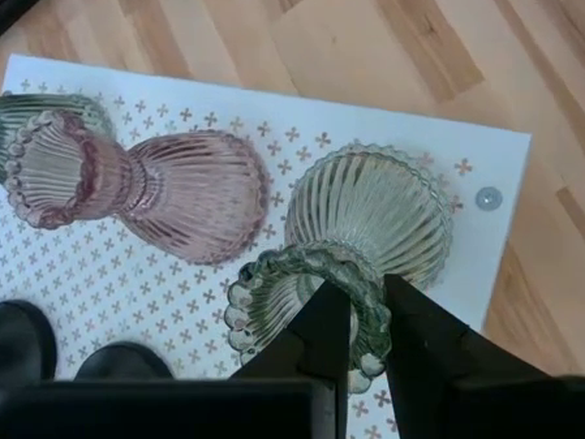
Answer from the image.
Estimate the camera's range to the pink holder seen at (162,193). [inches] 6.9
What is the distance between the camera and the spot at pixel (183,349)? [inches] 8.8
Need depth of the white board seen at (480,155) from the camera. [inches] 6.7
what is distance of the spot at pixel (573,48) to the camera
[inches] 11.4
What's the camera depth reading for the spot at pixel (128,113)? [inches] 9.8
Judge whether the pale green holder seen at (362,220) lies more than 4 inches away from the camera. True or false? True
